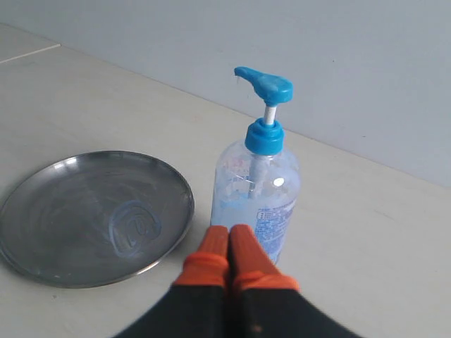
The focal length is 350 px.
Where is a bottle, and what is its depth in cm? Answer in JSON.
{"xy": [257, 179], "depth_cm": 32.0}
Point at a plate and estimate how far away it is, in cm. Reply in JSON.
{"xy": [96, 217], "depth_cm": 47.8}
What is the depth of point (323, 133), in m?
0.685
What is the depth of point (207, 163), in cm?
60.8
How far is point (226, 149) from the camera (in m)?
0.353
